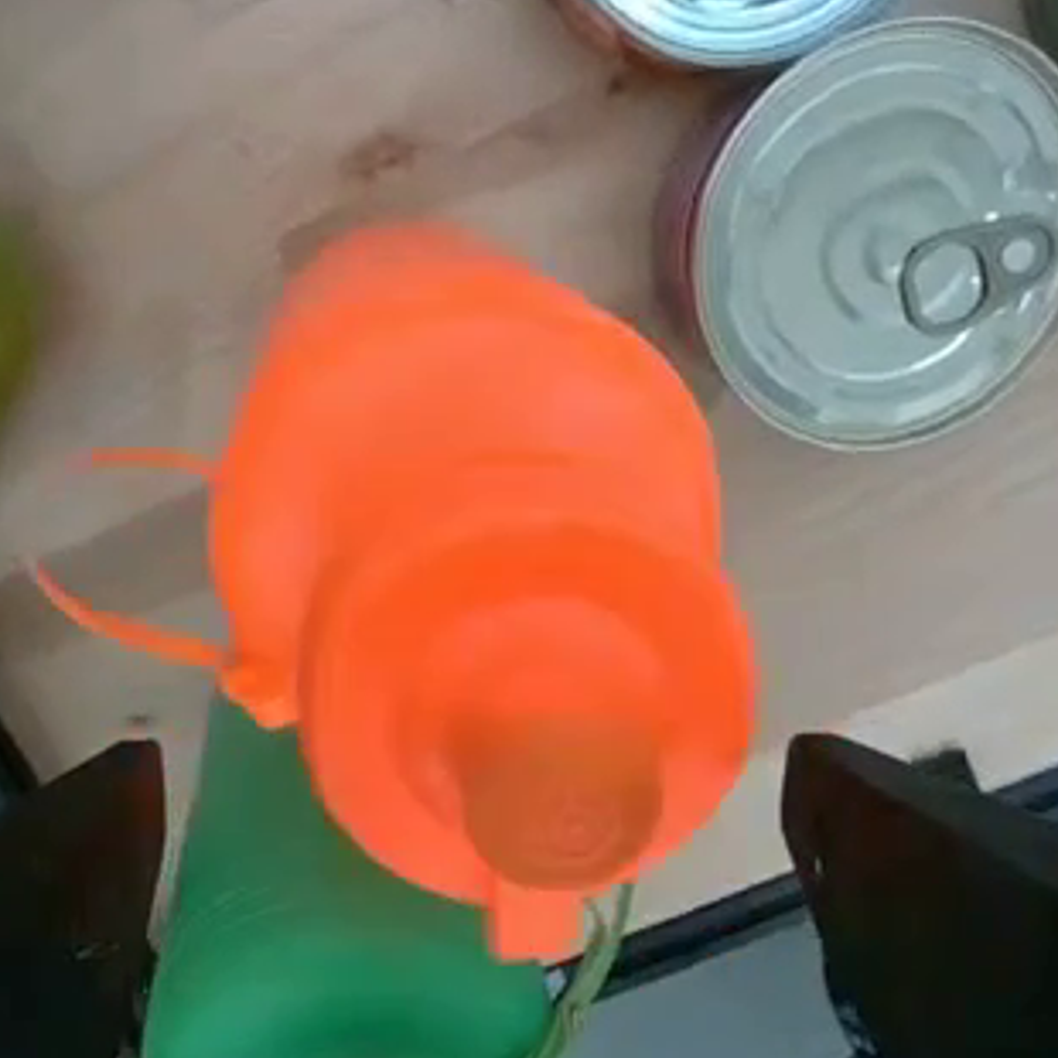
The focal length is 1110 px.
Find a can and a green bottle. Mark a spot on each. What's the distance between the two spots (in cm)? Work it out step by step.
Can: at (878, 216), depth ≈ 23.3 cm
Green bottle: at (339, 1025), depth ≈ 17.6 cm
Gap in the image plane ≈ 18.6 cm
Depth gap = 23.3 - 17.6 = 5.7 cm
Distance = √(gap in the image plane² + depth gap²) = √(18.6² + 5.7²) = 19.5 cm
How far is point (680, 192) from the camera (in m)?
0.250
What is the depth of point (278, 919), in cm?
18.8
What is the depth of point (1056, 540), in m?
0.306
